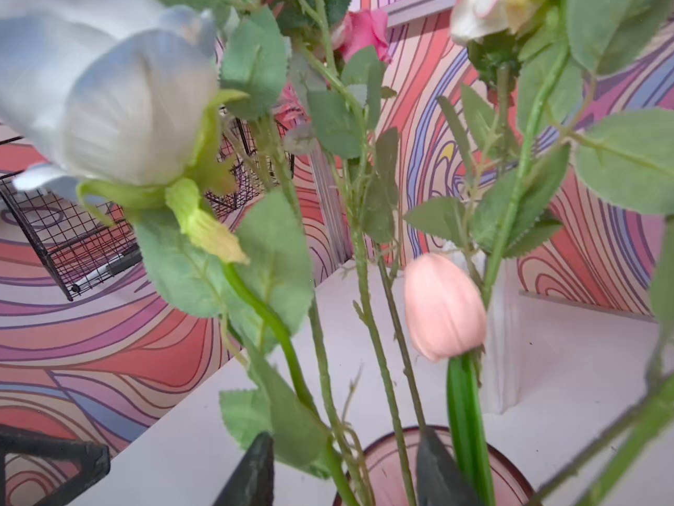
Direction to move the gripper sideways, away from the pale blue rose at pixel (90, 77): right.
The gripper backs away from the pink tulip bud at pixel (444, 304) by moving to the left.
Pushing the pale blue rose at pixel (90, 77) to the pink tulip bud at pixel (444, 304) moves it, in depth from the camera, farther
